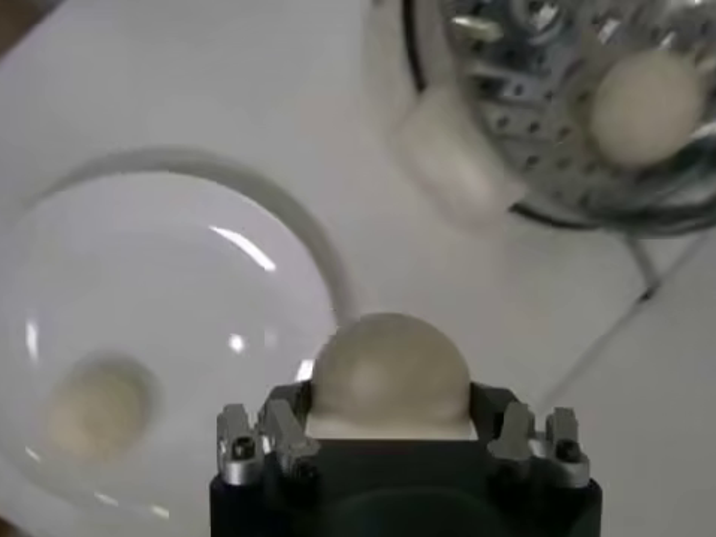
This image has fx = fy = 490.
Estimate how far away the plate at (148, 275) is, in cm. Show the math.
True size ≈ 30.9 cm
Edge pixels: (20, 468), (244, 195)
Apparent size = sqrt((244 - 20)^2 + (468 - 195)^2) = 353 px
Depth = focal length * true size / apparent size = 490 * 30.9 / 353 = 42.9 cm
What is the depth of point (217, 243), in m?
0.433
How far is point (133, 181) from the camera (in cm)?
39.9
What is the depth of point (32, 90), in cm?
39.1
